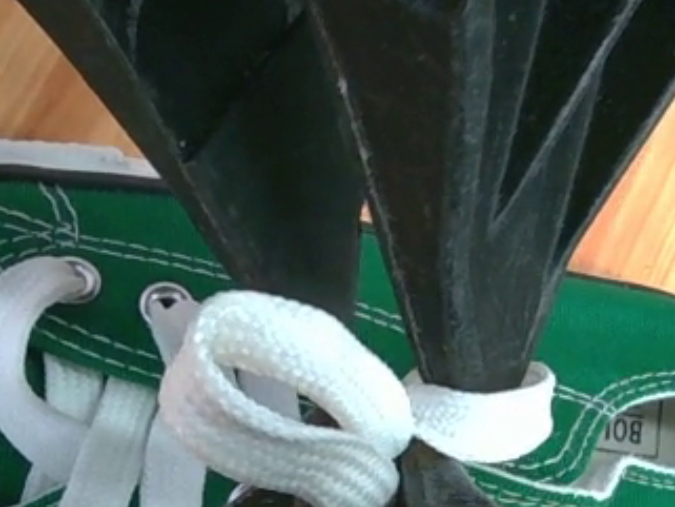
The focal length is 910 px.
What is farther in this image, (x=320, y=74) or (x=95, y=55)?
(x=320, y=74)

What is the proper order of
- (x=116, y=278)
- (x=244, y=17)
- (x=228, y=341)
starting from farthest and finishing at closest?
(x=116, y=278), (x=244, y=17), (x=228, y=341)

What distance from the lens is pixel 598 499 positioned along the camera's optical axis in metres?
0.167

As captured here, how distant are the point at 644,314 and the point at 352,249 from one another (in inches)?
3.87

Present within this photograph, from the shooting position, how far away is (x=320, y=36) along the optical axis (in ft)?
0.289

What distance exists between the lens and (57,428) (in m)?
0.146

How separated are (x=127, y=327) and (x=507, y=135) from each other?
0.081m

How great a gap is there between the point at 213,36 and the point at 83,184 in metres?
0.067

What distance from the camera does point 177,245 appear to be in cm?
17.2

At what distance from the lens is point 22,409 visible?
14.5 centimetres

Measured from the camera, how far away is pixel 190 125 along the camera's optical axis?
0.373 ft

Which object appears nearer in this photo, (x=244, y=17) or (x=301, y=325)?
(x=301, y=325)

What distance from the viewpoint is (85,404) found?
15.3cm

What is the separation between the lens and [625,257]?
267 millimetres

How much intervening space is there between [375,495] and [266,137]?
50 millimetres

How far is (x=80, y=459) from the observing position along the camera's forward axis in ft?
0.480

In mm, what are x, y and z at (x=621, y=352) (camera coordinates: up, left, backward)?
(-22, -63, -199)

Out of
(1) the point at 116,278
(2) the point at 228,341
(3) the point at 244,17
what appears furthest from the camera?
(1) the point at 116,278

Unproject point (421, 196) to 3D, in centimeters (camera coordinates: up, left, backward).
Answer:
(0.6, -0.9, -9.8)

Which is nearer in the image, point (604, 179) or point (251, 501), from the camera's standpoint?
point (251, 501)

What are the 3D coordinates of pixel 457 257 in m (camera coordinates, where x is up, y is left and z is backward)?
(-0.001, -0.014, -0.103)

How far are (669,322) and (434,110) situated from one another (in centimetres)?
14.5

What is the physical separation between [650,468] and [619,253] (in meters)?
0.093
